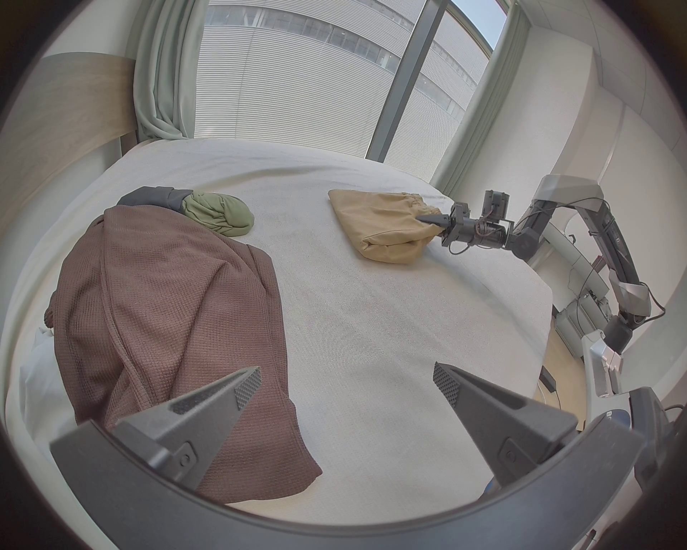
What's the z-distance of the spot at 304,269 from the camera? 0.272 meters.
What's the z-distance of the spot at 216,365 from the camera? 0.127 meters.
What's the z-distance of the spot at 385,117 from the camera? 1.142 meters.
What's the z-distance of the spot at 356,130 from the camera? 1.188 meters.
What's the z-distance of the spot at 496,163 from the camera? 1.356 meters.
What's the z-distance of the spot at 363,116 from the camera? 1.123 meters.
